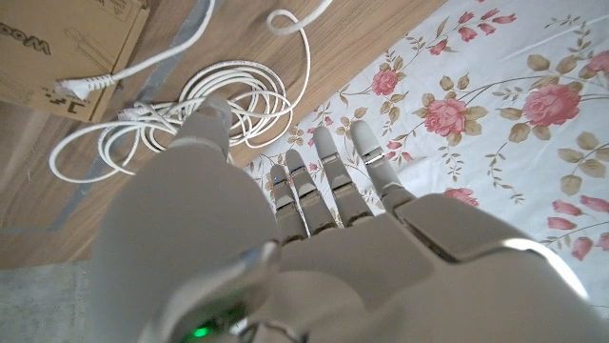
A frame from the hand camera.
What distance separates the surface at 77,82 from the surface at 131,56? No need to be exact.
The distance is about 3 in.
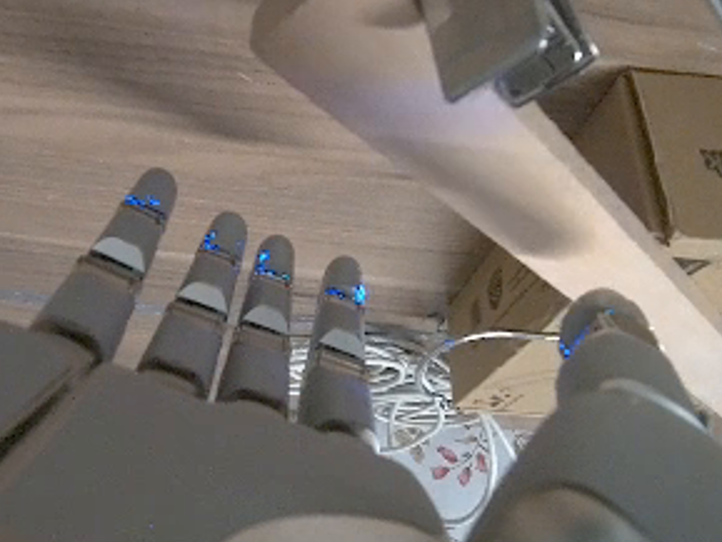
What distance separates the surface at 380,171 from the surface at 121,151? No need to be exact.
The distance is about 5 in.
